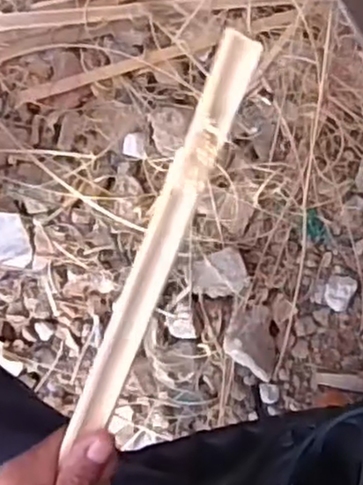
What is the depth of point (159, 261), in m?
0.352
